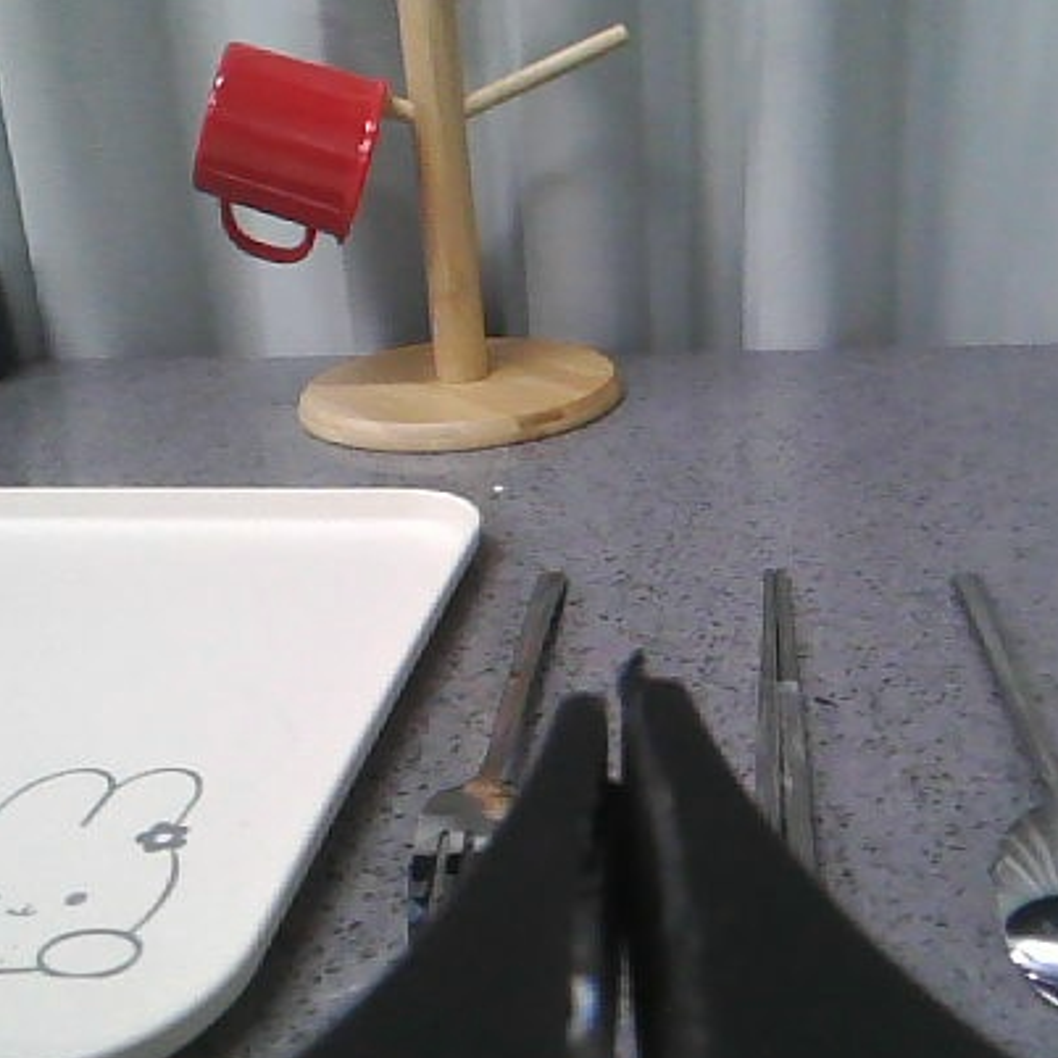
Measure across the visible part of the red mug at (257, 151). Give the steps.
Physical size ≈ 6.6 cm
Opposite edges: (201, 136), (363, 181)
Apparent size = √((363 - 201)² + (181 - 136)²) = 168 px
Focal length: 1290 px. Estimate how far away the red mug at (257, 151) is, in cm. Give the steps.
Distance = focal length · physical size / apparent size = 1290 · 6.6 / 168 = 50.7 cm
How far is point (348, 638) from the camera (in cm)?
38.3
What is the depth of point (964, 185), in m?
0.645
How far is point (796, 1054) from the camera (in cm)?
6.3
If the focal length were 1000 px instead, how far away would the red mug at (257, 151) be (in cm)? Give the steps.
Distance = focal length · physical size / apparent size = 1000 · 6.6 / 168 = 39.3 cm
